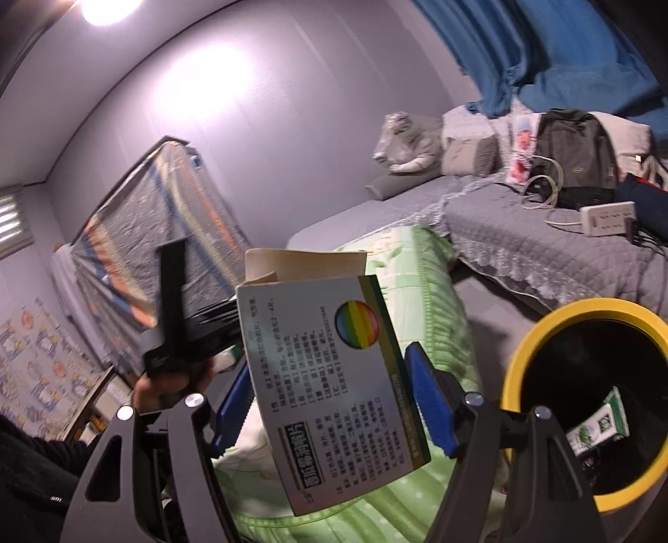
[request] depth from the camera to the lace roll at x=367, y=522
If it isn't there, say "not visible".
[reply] not visible
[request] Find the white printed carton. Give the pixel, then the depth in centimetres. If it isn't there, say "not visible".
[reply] x=334, y=384, 9.4 cm
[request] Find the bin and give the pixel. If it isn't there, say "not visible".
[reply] x=518, y=376
